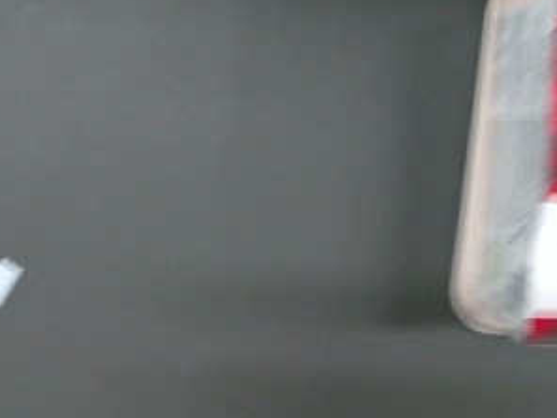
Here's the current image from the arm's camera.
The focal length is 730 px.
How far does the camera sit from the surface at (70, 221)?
53 cm
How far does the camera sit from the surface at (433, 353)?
57 cm
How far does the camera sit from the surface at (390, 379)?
57 cm
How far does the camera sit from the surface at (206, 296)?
55 cm
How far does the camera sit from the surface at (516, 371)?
58 cm
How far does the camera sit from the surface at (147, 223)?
54 cm
